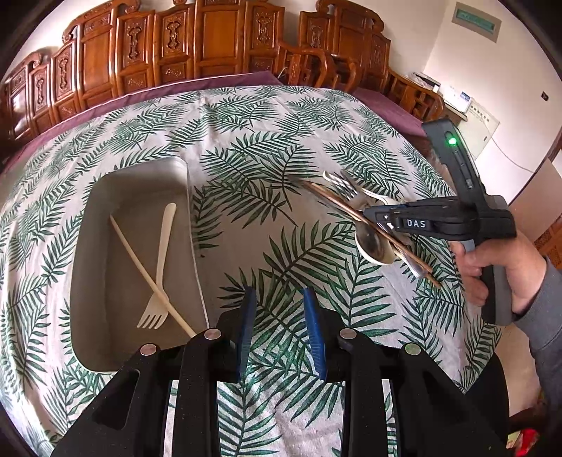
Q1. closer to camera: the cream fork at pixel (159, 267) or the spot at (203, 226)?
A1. the cream fork at pixel (159, 267)

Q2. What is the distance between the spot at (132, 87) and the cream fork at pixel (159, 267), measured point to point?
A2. 1.20 m

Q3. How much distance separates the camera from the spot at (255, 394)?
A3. 0.14 m

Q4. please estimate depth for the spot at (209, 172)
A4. 0.28 m

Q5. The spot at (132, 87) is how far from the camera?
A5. 0.73 m

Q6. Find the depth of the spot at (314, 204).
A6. 0.27 m

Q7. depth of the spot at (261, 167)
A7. 0.30 m

